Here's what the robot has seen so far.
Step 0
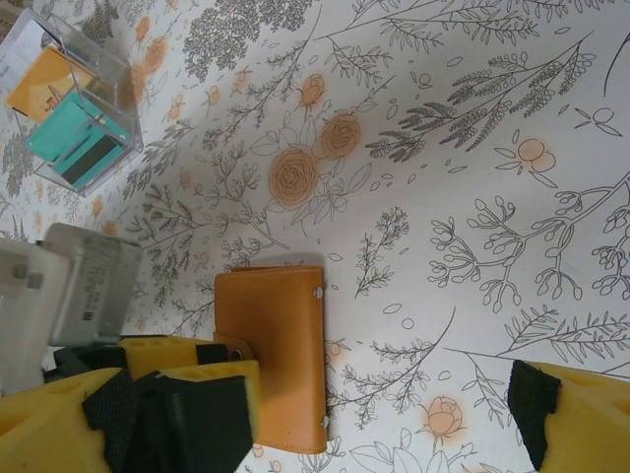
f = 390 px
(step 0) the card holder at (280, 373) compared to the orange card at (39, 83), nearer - The card holder.
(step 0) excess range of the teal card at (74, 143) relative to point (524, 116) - 17 cm.
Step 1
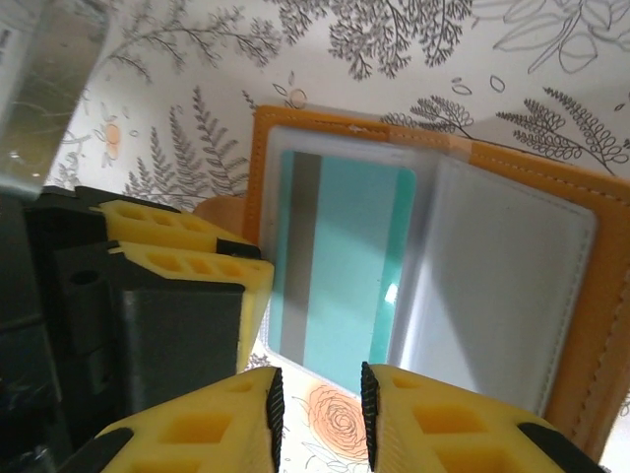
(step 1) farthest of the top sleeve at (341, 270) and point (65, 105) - The top sleeve at (341, 270).
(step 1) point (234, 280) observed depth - 12 cm.
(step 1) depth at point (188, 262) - 12 cm.
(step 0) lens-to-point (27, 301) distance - 13 cm.
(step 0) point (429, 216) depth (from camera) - 20 cm.
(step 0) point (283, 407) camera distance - 22 cm.
